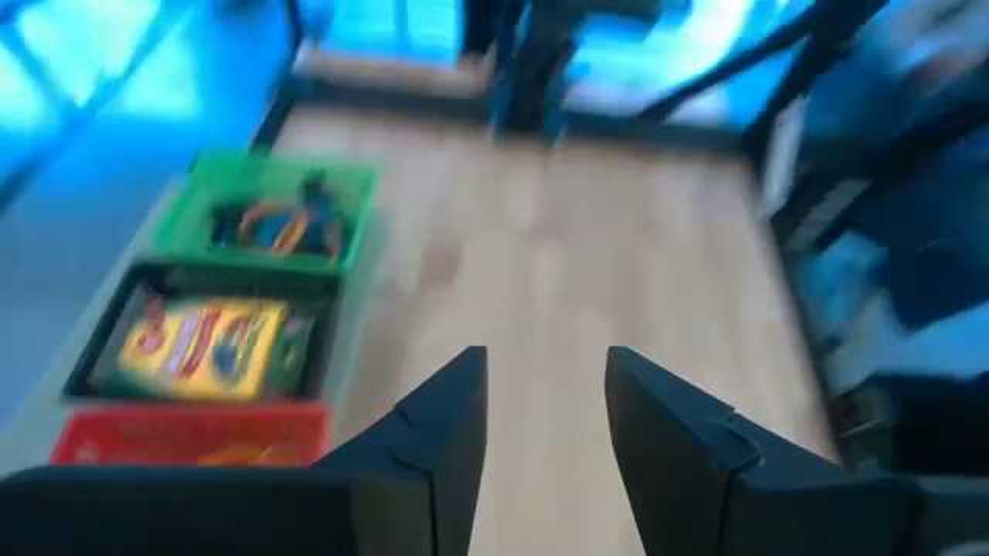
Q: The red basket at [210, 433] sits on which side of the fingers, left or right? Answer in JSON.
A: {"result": "left"}
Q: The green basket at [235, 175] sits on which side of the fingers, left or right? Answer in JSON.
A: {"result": "left"}
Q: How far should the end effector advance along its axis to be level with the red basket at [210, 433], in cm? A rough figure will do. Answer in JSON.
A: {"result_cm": 17}
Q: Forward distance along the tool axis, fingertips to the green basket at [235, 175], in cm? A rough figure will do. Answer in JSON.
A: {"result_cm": 34}
